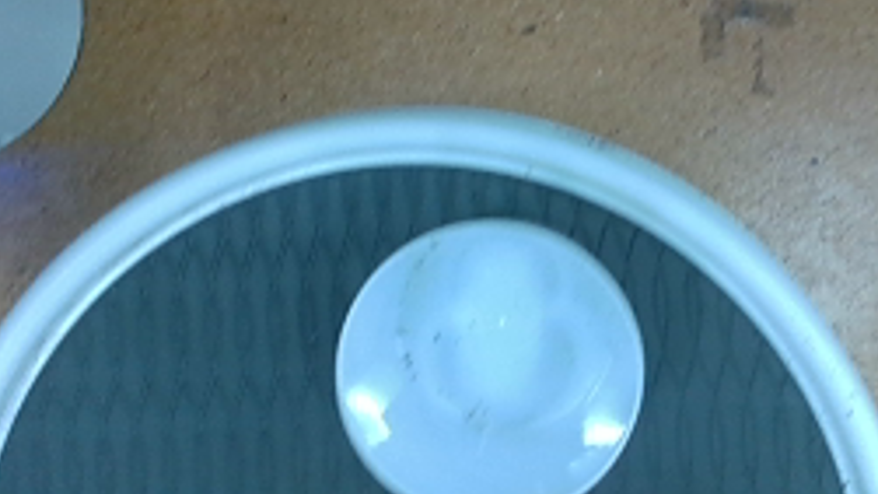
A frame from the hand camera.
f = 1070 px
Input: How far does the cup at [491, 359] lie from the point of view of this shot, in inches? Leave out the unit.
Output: 12.7
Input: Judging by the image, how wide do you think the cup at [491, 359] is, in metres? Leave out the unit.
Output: 0.072
